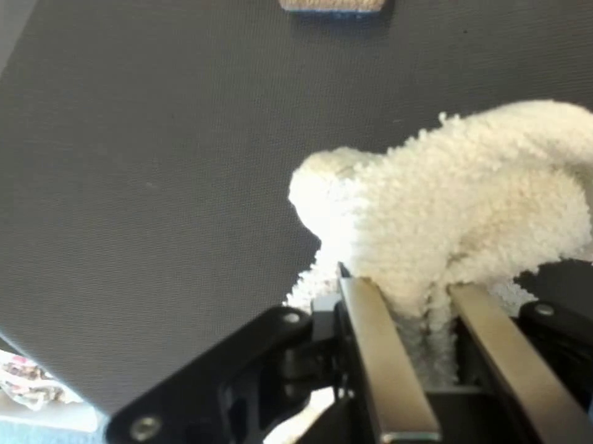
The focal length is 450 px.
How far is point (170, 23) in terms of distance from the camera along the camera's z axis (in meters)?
0.246

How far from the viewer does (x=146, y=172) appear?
28.0 centimetres

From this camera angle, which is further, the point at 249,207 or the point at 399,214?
the point at 249,207

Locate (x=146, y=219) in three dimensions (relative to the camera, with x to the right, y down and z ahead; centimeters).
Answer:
(-9.7, -0.2, 29.2)

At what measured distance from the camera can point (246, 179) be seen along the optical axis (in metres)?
0.267

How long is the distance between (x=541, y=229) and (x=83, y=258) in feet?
0.937

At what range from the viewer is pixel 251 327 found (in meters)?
0.112

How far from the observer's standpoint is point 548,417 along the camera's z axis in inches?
3.03

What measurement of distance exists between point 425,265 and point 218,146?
0.558 ft

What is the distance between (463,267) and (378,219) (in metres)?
0.028

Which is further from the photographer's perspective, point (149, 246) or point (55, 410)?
point (55, 410)

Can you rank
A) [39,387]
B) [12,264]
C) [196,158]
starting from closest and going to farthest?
[196,158] < [12,264] < [39,387]

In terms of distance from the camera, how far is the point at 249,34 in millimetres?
238

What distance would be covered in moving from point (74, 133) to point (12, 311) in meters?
0.158

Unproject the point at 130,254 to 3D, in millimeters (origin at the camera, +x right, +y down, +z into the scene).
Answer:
(-112, 22, 303)

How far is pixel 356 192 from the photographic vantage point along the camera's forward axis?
5.04 inches

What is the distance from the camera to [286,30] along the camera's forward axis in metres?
0.234
